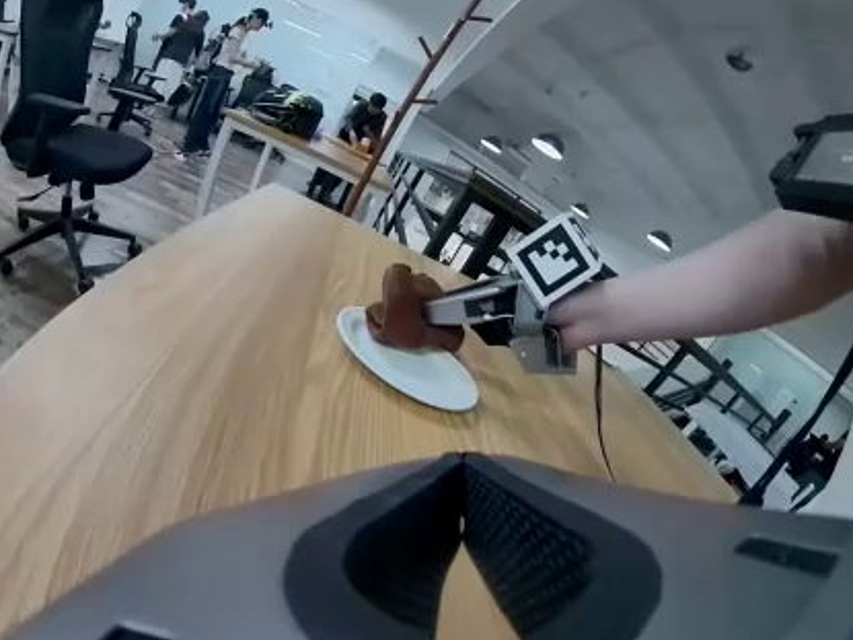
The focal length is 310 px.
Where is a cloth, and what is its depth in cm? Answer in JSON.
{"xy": [399, 311], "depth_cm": 32.8}
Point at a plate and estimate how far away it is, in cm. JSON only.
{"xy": [408, 369], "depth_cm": 33.1}
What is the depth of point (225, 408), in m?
0.175
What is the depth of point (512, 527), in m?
0.073
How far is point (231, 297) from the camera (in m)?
0.265
